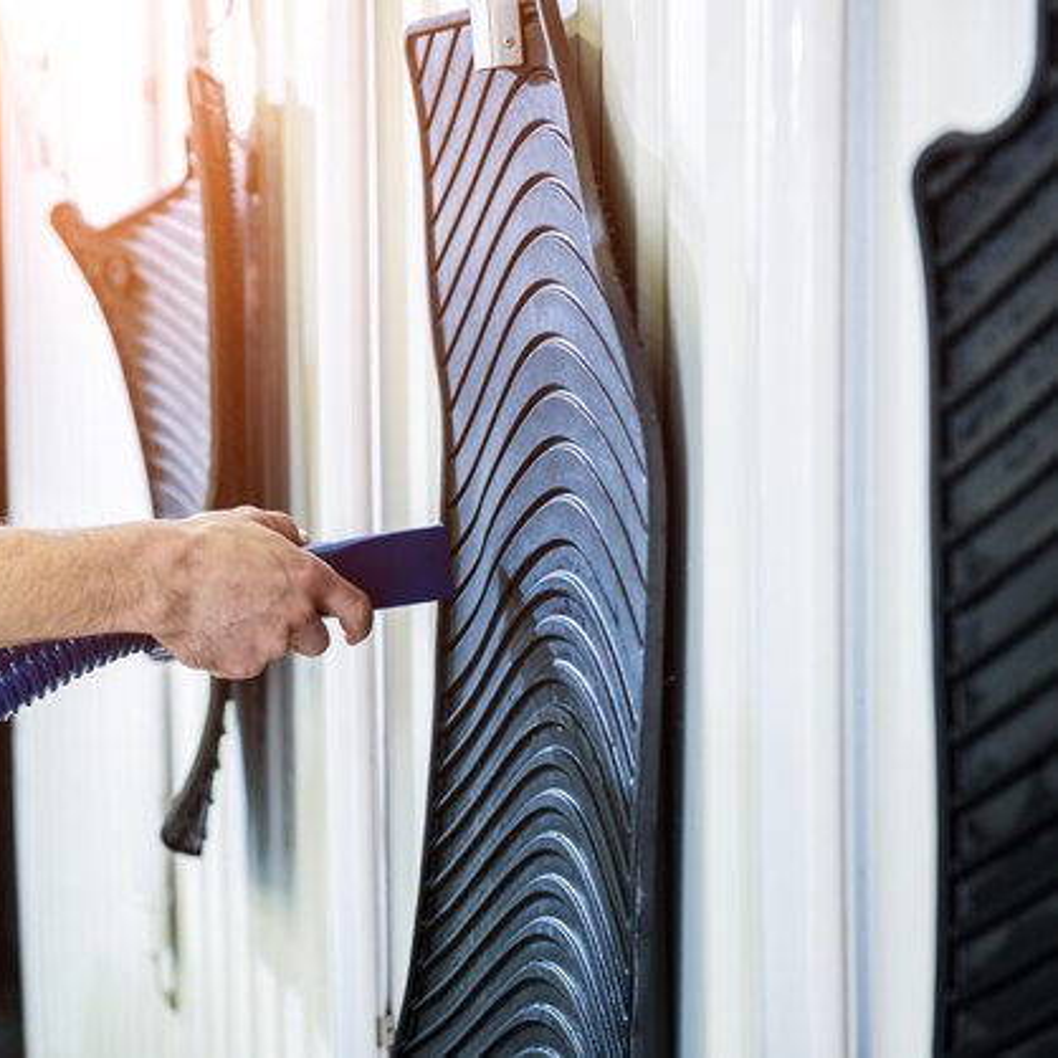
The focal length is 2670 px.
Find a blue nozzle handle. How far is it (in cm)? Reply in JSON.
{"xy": [388, 568], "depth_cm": 157.5}
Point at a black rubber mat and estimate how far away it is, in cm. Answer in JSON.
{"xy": [188, 365], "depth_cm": 209.4}
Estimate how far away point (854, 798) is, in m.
1.25
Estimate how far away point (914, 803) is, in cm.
122.7
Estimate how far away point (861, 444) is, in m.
1.24
